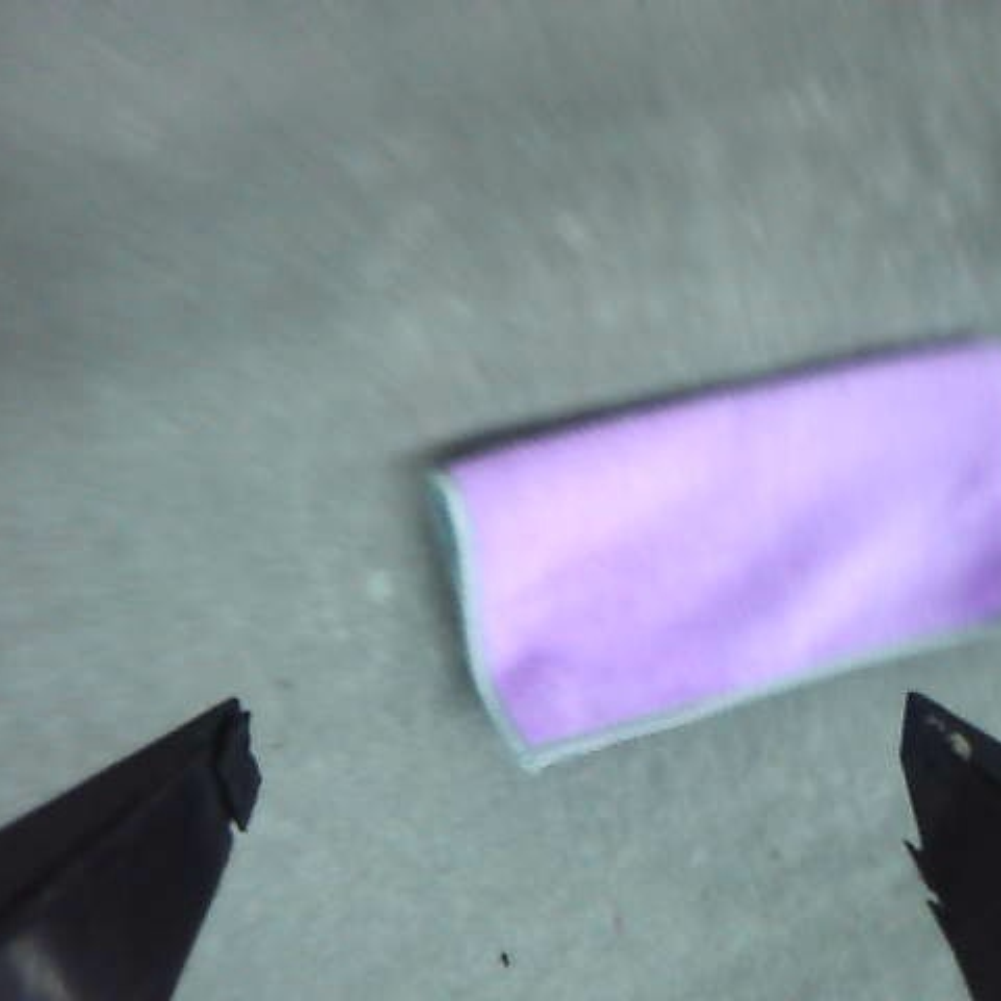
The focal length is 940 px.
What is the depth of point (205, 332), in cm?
30.6
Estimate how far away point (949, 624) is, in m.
0.405
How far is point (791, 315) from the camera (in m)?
0.383
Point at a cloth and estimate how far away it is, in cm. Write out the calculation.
Position in the image: (687, 557)
Edge pixels: (711, 392), (796, 682)
Span in the image = sqrt((796 - 711)^2 + (682 - 392)^2) = 302 px
True span: about 12.1 cm
Depth = focal length * true span / span in the image = 940 * 12.1 / 302 = 37.7 cm
